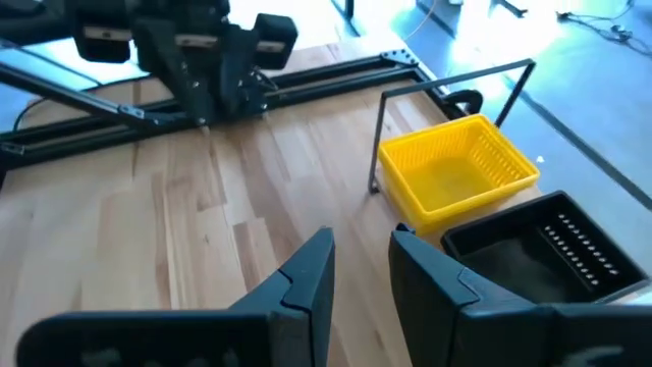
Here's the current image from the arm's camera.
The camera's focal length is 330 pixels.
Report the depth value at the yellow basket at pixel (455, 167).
~49 cm
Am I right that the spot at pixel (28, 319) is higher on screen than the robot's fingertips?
no
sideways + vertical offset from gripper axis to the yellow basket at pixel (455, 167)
right 17 cm, down 9 cm
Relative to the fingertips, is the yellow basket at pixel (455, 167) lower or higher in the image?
higher
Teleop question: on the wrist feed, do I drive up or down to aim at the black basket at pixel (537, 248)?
down
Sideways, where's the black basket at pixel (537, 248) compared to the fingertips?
right 26 cm
